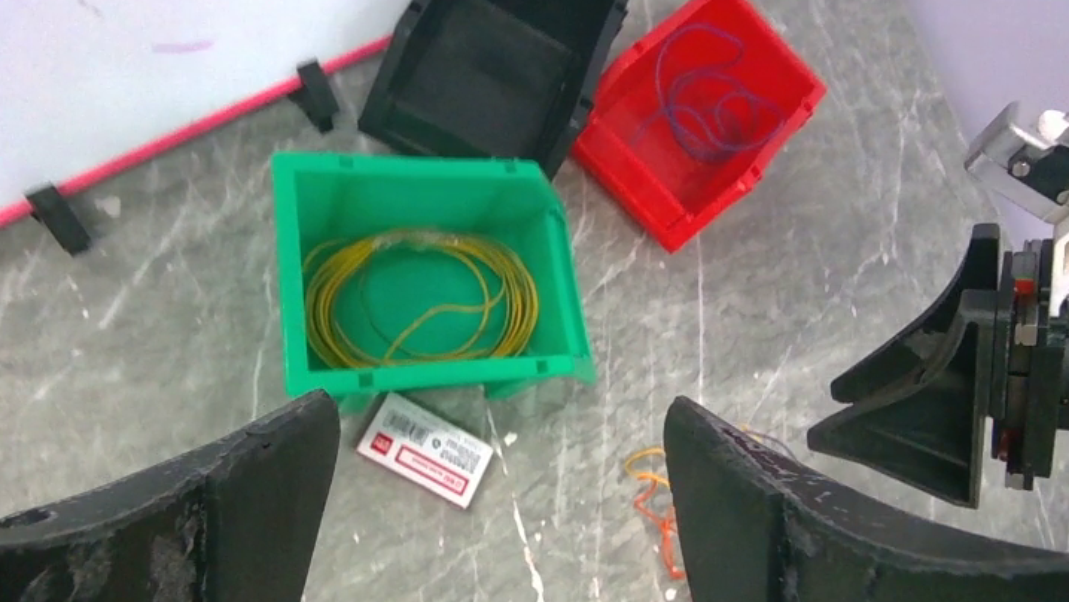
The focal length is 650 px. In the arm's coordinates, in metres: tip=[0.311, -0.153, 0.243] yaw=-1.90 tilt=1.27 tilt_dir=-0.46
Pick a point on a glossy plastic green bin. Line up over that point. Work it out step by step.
Glossy plastic green bin: at (349, 197)
Spot straight below the gripper: (355, 495)
Offset right in the image ≈ -0.027 m
Offset up in the image ≈ 0.147 m
Image right, in the arm's axes = (cos(yaw), sin(yaw)) = (cos(-1.90), sin(-1.90)) = (-0.323, -0.946)
Image up, in the arm's axes = (-sin(yaw), cos(yaw)) = (0.946, -0.323)
Move = offset right × image right + offset up × image up = -0.027 × (-0.323, -0.946) + 0.147 × (0.946, -0.323) = (0.148, -0.022) m
Target = tip + move = (0.311, -0.153) + (0.148, -0.022) = (0.459, -0.175) m
Length of the move = √(0.148² + (-0.022)²) = 0.150 m
Lined up before the move (within 0.02 m)? 0.150 ≥ 0.02, so no
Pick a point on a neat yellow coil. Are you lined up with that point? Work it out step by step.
Neat yellow coil: at (468, 248)
Spot straight below the gripper: (355, 495)
Offset right in the image ≈ 0.051 m
Offset up in the image ≈ 0.151 m
Image right, in the arm's axes = (cos(yaw), sin(yaw)) = (cos(-1.90), sin(-1.90)) = (-0.323, -0.946)
Image up, in the arm's axes = (-sin(yaw), cos(yaw)) = (0.946, -0.323)
Move = offset right × image right + offset up × image up = 0.051 × (-0.323, -0.946) + 0.151 × (0.946, -0.323) = (0.126, -0.097) m
Target = tip + move = (0.311, -0.153) + (0.126, -0.097) = (0.437, -0.250) m
Length of the move = √(0.126² + (-0.097)²) = 0.159 m
Lined up (within 0.02 m)? 0.159 ≥ 0.02, so no
